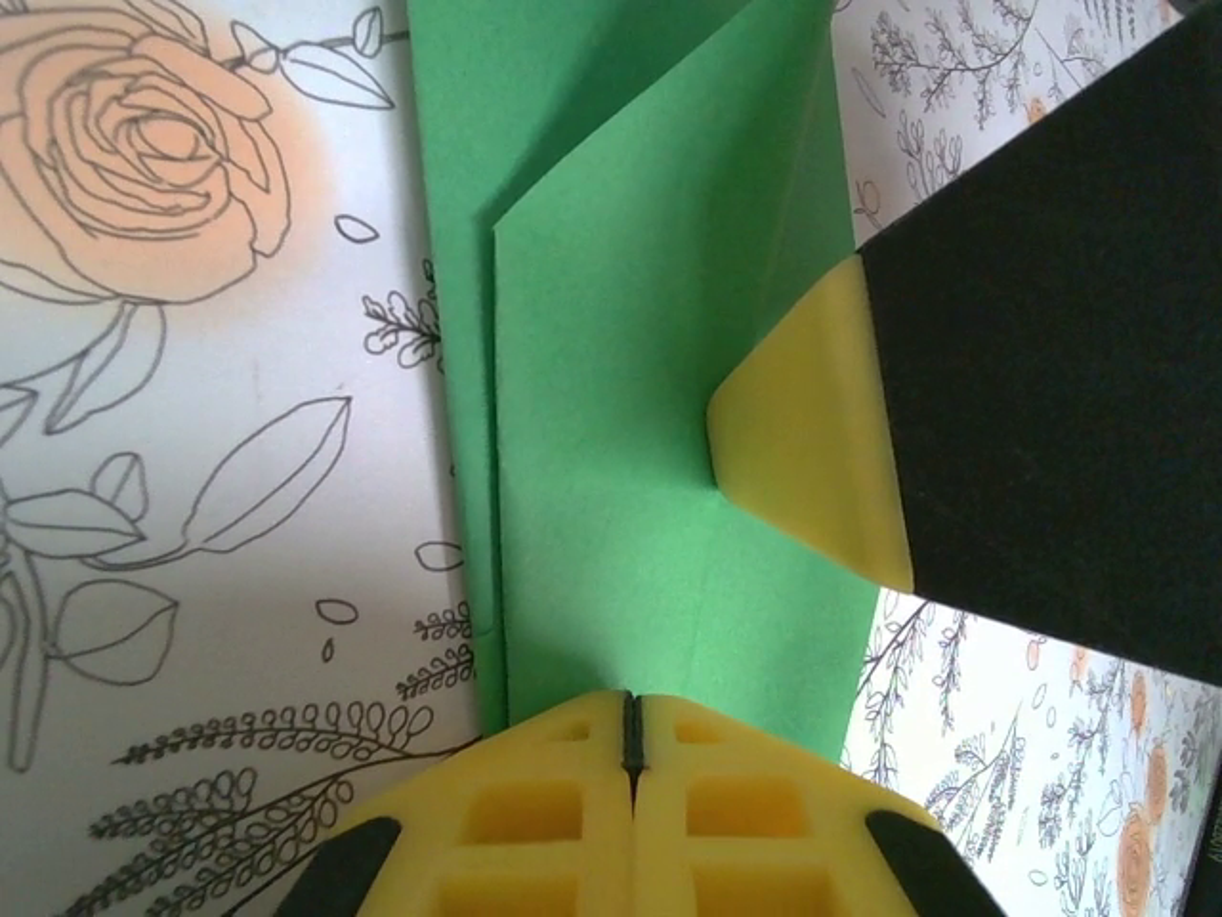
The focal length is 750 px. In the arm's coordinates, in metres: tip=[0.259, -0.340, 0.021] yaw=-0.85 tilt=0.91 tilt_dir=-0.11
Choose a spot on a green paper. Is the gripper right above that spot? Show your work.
Green paper: pixel (652, 253)
Going straight down, the gripper lands at: (597, 723)
Error right in the picture: about 0.007 m
Error up in the picture: about 0.063 m
Picture right, in the arm's axes = (cos(yaw), sin(yaw)) = (cos(-0.85), sin(-0.85)) = (0.660, -0.751)
Picture up, in the arm's axes = (-sin(yaw), cos(yaw)) = (0.751, 0.660)
Move = error right * picture right + error up * picture up = 0.007 * (0.660, -0.751) + 0.063 * (0.751, 0.660) = (0.052, 0.036) m
Target = tip + move = (0.259, -0.340) + (0.052, 0.036) = (0.311, -0.304) m
Distance to move = sqrt(0.052^2 + 0.036^2) = 0.063 m
Lined up (within 0.02 m)? 0.063 >= 0.02, so no
